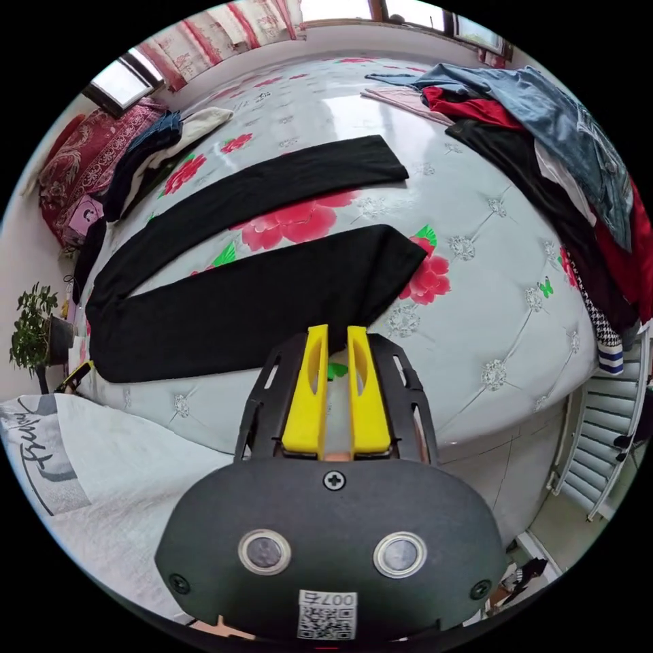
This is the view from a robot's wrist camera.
Check whether the distance from the camera to point (390, 179) exceeds 110 mm.
=> yep
I'm wondering how far point (214, 220) is from the pants at (252, 298). In millimeters, please.
=> 175
Between point (214, 220) and point (335, 307), which is nearer the lens?
=> point (335, 307)
Which is further into the scene, point (277, 178) or point (458, 286)?
=> point (277, 178)
What's the camera's distance to the pants at (252, 298)? In millimeters, please.
=> 217
What is the distance between the camera and point (337, 205)? In millimeters, please.
=> 217
Depth estimate for point (288, 174), please. In millimeters, please.
=> 235
Using depth, how far is point (335, 307) from point (288, 174)? In millimeters, please.
=> 236
